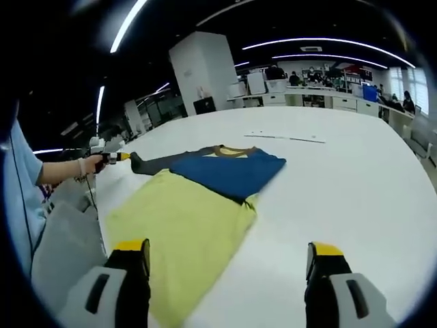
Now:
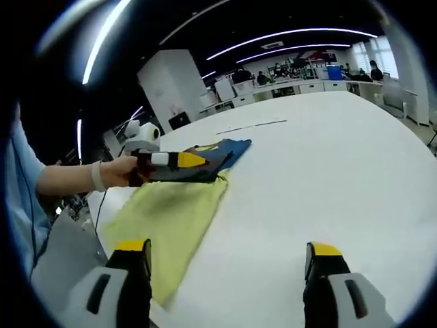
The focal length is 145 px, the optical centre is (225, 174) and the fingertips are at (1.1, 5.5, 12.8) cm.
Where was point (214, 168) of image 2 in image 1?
[241, 186]
